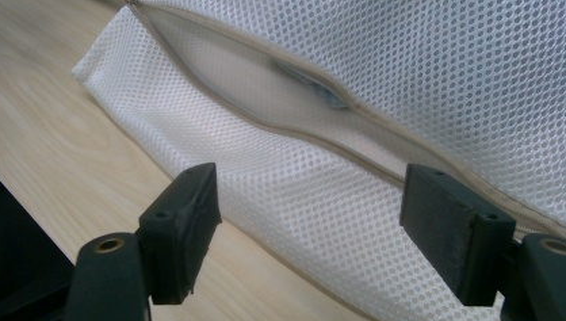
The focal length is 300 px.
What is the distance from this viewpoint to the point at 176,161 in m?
0.196

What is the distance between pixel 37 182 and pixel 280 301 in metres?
0.191

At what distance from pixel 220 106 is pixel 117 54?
0.315ft

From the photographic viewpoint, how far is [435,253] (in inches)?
3.12

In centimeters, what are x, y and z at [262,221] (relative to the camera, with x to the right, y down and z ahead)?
(-1.2, 3.5, 17.0)

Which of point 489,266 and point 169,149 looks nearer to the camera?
point 489,266

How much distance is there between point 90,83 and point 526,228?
30.5cm

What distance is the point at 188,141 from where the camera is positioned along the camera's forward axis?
0.656ft

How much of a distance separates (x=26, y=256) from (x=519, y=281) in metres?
0.239

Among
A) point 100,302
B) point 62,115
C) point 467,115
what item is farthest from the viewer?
point 62,115

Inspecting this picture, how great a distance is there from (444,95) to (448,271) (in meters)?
0.117

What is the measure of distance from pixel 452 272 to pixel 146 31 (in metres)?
0.245

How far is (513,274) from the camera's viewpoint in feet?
0.203

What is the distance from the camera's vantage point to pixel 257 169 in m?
0.178

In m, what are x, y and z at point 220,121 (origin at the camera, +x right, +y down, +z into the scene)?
(-0.043, -0.027, 0.202)

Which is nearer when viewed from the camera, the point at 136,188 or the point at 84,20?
the point at 136,188

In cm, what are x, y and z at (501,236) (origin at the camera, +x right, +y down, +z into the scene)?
(4.8, 1.7, 6.4)

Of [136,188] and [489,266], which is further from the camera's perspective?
[136,188]

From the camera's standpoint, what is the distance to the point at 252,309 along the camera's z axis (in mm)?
152

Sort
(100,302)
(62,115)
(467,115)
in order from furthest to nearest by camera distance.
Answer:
(62,115) > (467,115) > (100,302)

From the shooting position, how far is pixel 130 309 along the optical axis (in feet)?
0.159

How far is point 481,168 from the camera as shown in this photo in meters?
0.162

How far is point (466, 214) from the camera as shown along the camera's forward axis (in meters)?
0.068
